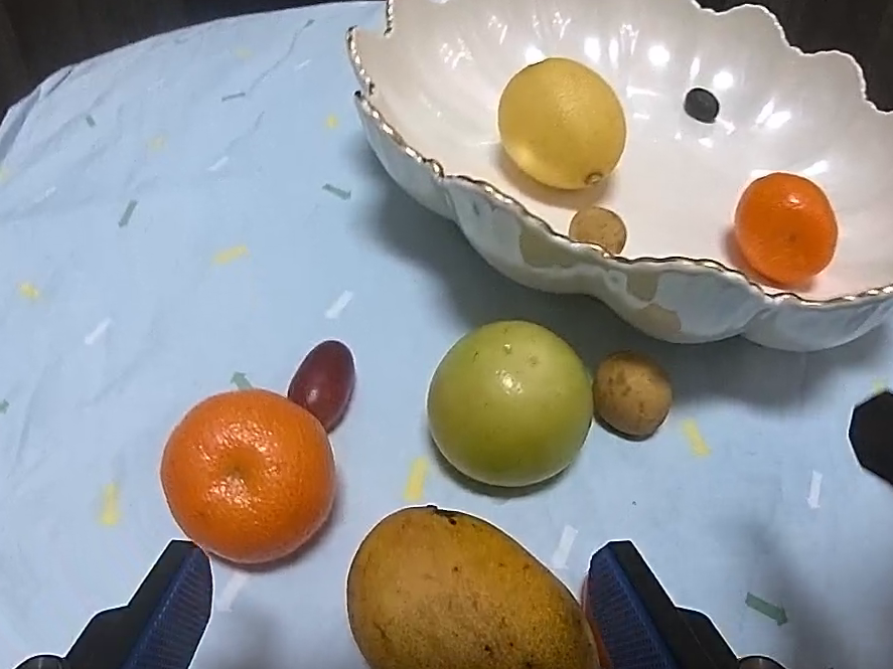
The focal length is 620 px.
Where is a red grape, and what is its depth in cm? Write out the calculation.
Position in the image: (322, 385)
Edge pixels: (300, 364), (351, 398)
Span in pixels = sqrt((351 - 300)^2 + (398 - 364)^2) = 61 px
Actual span: about 1.9 cm
Distance from the camera = focal length * actual span / span in pixels = 620 * 1.9 / 61 = 19.3 cm
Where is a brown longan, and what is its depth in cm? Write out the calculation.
Position in the image: (632, 393)
Edge pixels: (613, 431), (647, 359)
Span in pixels = sqrt((647 - 613)^2 + (431 - 359)^2) = 80 px
Actual span: about 2.5 cm
Distance from the camera = focal length * actual span / span in pixels = 620 * 2.5 / 80 = 19.4 cm
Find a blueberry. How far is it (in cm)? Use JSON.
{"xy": [701, 105], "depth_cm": 29.1}
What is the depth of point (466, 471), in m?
0.172
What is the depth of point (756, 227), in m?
0.206
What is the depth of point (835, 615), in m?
0.148
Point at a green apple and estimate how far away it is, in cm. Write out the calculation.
Position in the image: (509, 404)
Edge pixels: (509, 320), (509, 489)
Span in pixels = 489 - 320 = 169 px
Actual span: about 4.7 cm
Distance from the camera = focal length * actual span / span in pixels = 620 * 4.7 / 169 = 17.2 cm
